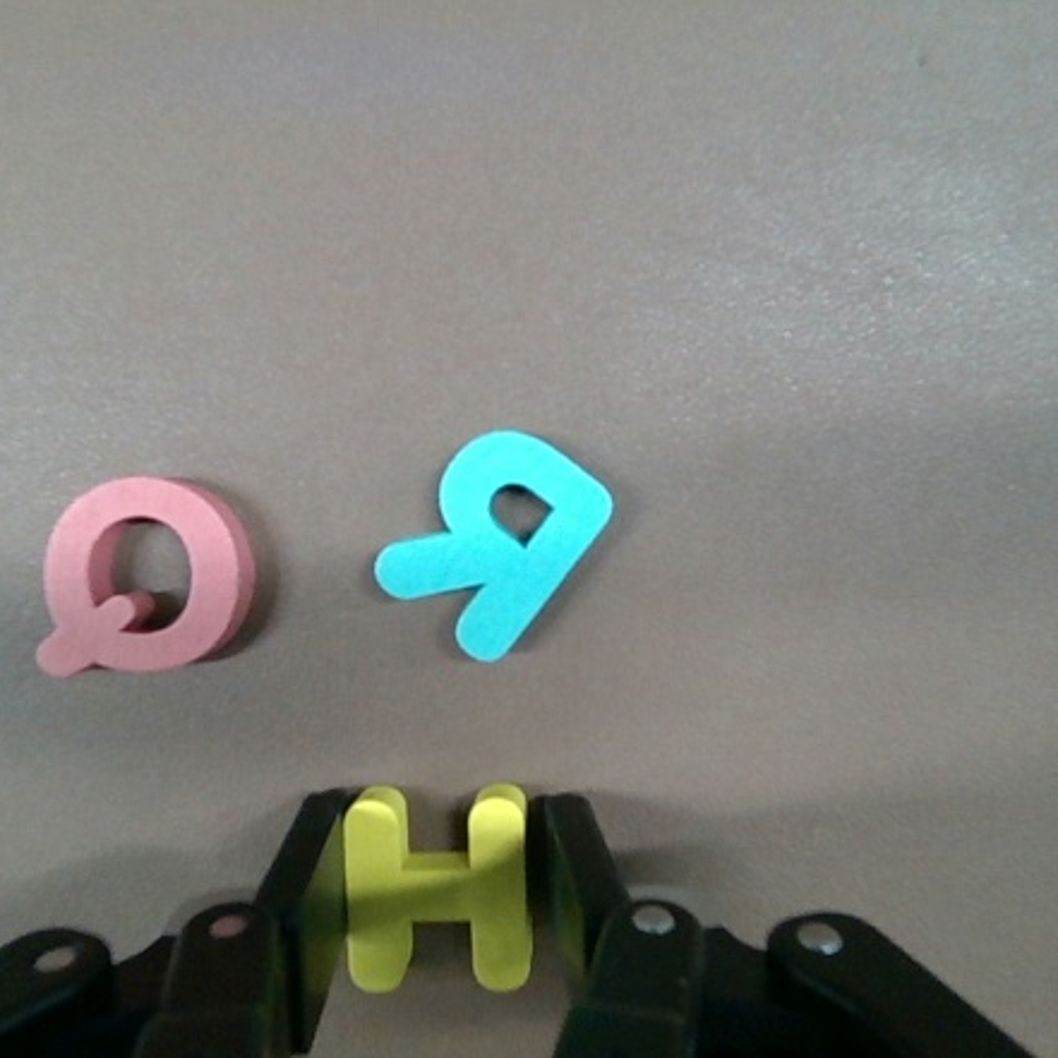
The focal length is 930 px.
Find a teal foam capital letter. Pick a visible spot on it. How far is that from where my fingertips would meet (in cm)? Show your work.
Where the fingertips would meet: pixel (450, 836), depth ≈ 16.4 cm
Teal foam capital letter: pixel (514, 572), depth ≈ 14.6 cm
Forward = object depth - fingertip depth = 14.6 - 16.4 = -1.8 cm
Right of the fingertips ≈ 1.1 cm
Down from the fingertips ≈ -4.8 cm
Straight-line distance = √(forward² + right² + down²) = √((-1.8)² + 1.1² + (-4.8)²) = 5.2 cm
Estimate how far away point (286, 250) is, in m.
0.154
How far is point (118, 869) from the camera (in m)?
0.159
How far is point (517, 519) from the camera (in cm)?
15.3
